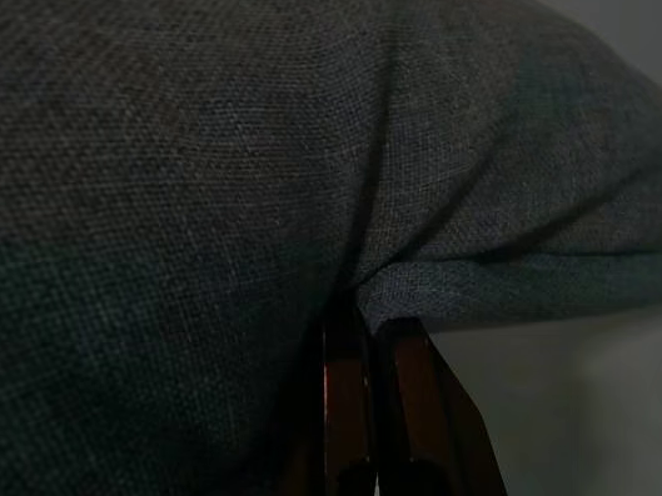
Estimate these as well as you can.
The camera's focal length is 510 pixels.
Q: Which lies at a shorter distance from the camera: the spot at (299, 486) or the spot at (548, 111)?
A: spot at (299, 486)
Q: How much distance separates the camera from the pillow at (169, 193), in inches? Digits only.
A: 2.4
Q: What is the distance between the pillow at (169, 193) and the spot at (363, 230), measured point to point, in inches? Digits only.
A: 1.4
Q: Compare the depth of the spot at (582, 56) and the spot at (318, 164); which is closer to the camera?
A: spot at (318, 164)
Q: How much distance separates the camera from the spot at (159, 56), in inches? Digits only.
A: 2.4
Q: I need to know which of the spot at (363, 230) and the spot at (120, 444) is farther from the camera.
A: spot at (363, 230)
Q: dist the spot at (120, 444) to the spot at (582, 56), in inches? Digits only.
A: 4.4
